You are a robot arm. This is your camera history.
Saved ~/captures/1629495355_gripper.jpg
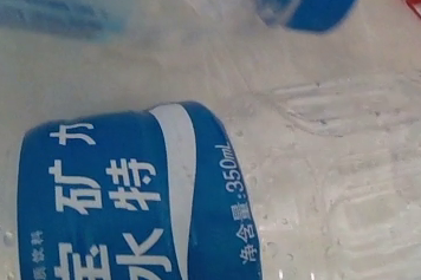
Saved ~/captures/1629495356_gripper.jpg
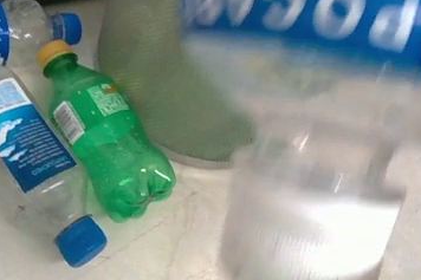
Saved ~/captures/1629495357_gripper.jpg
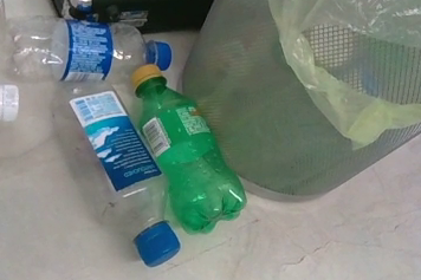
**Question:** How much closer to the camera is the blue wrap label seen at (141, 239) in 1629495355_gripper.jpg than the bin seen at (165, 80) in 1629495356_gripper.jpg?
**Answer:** 26.4cm

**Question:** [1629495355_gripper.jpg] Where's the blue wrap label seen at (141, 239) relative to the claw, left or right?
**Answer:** left

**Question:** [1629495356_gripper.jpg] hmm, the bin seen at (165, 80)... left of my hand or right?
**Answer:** left

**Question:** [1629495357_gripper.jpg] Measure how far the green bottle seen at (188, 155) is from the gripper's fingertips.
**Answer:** 29.5cm

